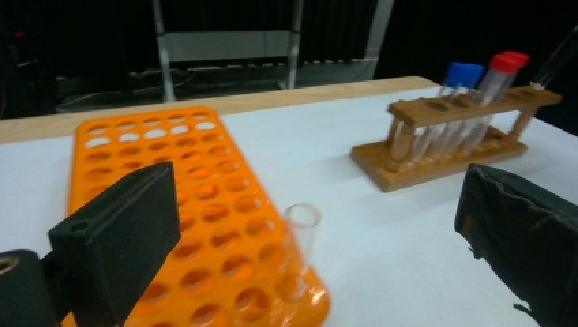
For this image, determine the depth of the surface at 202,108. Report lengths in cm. 31.0cm
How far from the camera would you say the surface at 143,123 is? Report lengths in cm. 28.1cm
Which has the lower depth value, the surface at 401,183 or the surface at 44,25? The surface at 401,183
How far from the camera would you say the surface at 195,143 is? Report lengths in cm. 26.3cm
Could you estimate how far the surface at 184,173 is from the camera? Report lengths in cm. 22.5cm
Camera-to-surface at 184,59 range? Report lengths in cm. 162.2cm
